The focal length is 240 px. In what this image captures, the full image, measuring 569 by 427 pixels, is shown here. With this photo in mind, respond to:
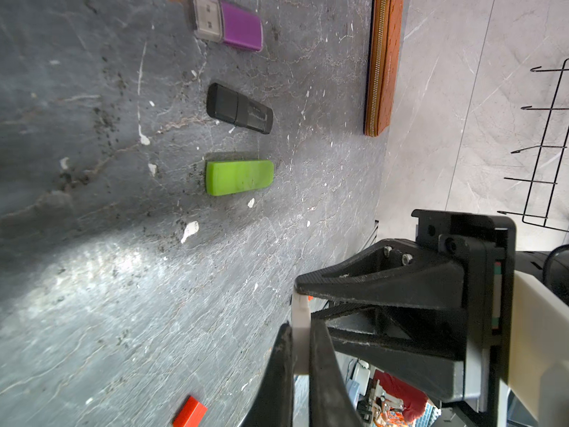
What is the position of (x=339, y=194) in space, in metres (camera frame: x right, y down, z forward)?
(0.084, -0.028, 0.354)

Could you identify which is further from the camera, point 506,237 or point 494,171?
point 494,171

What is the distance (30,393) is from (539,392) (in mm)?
192

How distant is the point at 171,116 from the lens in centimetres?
11.5

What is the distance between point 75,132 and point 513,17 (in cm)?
80.9

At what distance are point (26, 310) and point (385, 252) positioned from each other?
0.16m

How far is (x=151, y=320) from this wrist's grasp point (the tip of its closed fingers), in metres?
0.08

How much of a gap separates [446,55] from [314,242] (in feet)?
2.02

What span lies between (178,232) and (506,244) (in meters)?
0.16

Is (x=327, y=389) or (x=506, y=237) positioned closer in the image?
(x=327, y=389)

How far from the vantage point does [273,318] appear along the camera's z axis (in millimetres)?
247

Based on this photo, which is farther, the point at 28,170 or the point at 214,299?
the point at 214,299

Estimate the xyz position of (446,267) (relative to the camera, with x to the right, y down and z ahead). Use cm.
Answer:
(7.5, 2.3, 10.5)

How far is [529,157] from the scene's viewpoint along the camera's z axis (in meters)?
0.52

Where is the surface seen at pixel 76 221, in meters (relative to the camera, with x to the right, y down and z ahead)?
(-0.076, 0.003, 0.095)

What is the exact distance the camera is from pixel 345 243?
1.461 feet

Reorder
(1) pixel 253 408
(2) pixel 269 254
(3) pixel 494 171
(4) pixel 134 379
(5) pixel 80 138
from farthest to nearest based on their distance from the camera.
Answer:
(3) pixel 494 171
(2) pixel 269 254
(4) pixel 134 379
(5) pixel 80 138
(1) pixel 253 408

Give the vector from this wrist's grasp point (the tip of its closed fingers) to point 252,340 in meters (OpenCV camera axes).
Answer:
(-0.035, 0.059, 0.124)

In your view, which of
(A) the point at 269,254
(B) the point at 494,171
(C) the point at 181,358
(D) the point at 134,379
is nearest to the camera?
(D) the point at 134,379

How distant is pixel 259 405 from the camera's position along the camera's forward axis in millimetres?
64

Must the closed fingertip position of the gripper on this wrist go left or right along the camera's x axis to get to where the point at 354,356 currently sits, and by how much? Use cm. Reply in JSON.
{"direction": "right", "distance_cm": 2.6}

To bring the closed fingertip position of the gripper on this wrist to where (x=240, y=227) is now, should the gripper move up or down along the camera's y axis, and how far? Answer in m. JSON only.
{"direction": "up", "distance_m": 0.038}

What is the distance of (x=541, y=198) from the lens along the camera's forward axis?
520 mm

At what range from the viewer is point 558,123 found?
0.48 m

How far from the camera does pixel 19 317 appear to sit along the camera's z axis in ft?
0.29

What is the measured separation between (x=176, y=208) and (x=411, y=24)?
76.8 cm

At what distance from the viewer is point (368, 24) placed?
32.0 centimetres
